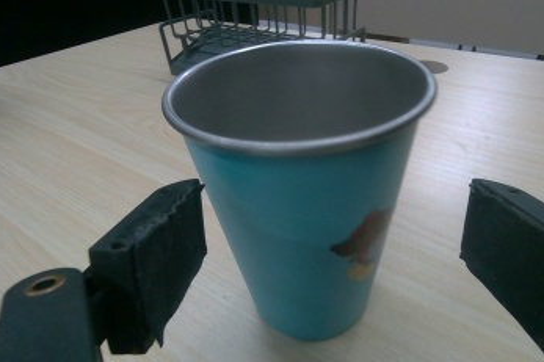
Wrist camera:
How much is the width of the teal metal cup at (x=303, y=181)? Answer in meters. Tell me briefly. The physical width of the teal metal cup at (x=303, y=181) comes out to 0.070 meters.
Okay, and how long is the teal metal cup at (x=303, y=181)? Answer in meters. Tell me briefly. Physically, the teal metal cup at (x=303, y=181) is about 0.100 meters in length.
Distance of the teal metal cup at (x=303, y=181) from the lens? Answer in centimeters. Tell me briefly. Looking through the camera, the teal metal cup at (x=303, y=181) is about 8.8 centimeters away.
